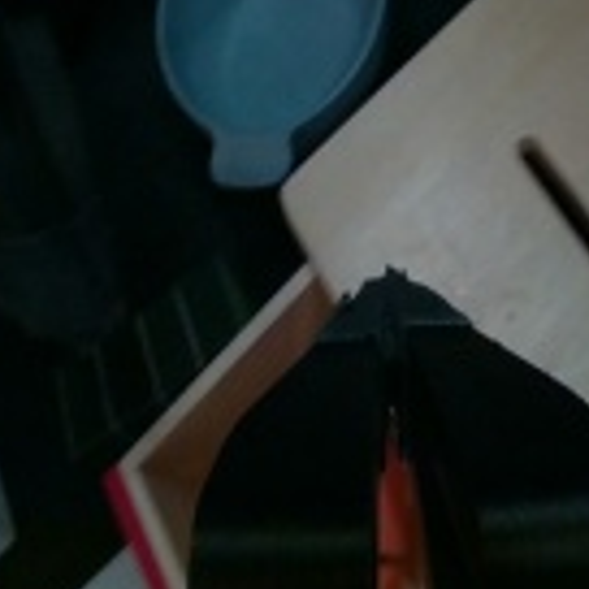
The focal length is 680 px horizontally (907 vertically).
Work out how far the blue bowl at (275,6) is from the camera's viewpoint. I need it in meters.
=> It's roughly 0.380 meters from the lens.
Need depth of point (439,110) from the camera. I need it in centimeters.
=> Around 23.0 centimeters.
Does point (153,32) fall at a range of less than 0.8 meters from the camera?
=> yes
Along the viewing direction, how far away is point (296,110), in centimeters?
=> Roughly 35.7 centimeters.
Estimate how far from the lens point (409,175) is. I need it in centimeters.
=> I'd estimate 22.7 centimeters.
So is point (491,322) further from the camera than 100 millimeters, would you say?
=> yes
